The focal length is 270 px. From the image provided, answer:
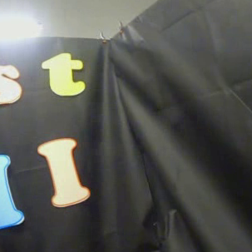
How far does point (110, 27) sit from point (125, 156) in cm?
95.4

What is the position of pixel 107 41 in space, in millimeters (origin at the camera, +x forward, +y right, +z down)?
(1489, -111, -570)

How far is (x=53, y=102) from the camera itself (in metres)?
1.181

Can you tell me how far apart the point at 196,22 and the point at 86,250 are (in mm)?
1095

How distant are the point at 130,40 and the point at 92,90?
1.140 ft

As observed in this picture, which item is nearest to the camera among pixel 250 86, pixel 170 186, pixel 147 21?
pixel 250 86

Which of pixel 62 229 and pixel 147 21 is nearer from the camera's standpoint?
pixel 62 229

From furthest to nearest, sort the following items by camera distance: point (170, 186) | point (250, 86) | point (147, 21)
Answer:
point (147, 21), point (170, 186), point (250, 86)

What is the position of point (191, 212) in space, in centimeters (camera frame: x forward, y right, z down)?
(83.1, 22.6, 32.9)

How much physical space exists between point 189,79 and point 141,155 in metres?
0.455

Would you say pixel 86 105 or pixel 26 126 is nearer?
pixel 26 126

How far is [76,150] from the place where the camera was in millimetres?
1139

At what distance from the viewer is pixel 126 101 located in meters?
1.254

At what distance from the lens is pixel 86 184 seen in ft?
3.598

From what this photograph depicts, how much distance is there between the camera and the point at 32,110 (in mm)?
1111

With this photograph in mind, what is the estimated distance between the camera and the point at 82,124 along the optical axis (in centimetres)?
121.1

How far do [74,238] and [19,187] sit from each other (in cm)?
32.4

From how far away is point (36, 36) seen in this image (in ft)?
4.337

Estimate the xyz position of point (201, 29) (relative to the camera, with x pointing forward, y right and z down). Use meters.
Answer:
(0.848, 0.247, -0.399)

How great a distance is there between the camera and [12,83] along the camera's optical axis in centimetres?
111.8

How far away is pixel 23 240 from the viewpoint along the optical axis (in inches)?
33.67

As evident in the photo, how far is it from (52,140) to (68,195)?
274 mm
